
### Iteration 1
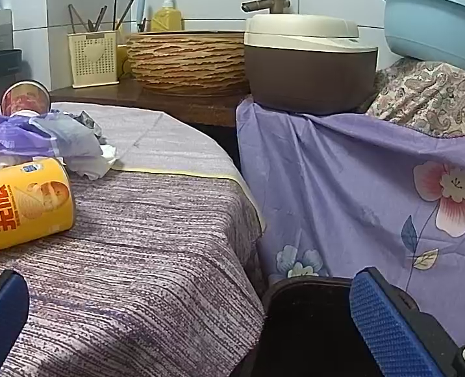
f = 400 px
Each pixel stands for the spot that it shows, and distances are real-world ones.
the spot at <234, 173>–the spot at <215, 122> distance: 328 mm

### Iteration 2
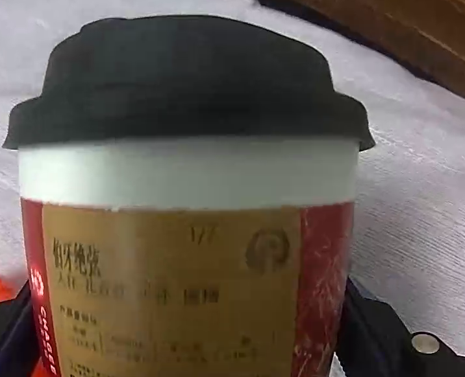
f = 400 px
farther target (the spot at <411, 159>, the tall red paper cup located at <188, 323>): The spot at <411, 159>
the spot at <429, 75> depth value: 322 mm
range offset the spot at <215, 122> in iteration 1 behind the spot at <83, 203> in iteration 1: 399 mm

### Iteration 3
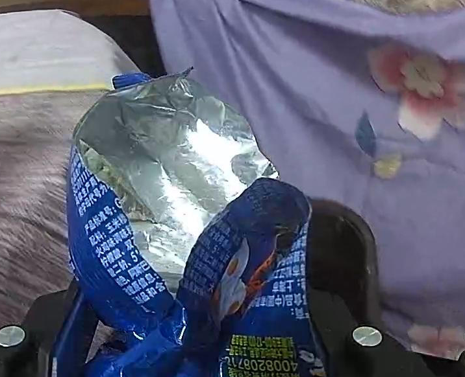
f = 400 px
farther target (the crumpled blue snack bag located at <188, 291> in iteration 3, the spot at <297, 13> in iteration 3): The spot at <297, 13> in iteration 3
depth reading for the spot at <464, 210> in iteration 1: 532 mm

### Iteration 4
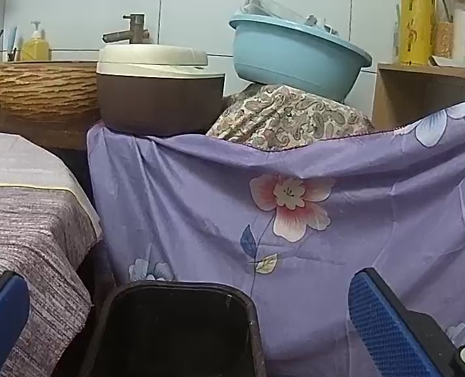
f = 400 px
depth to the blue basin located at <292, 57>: 796 mm
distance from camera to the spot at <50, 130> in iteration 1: 364 mm
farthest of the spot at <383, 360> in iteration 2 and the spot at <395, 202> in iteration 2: The spot at <395, 202> in iteration 2
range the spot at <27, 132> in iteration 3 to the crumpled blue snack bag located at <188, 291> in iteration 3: 258 mm
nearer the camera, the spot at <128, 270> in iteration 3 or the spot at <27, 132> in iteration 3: The spot at <128, 270> in iteration 3
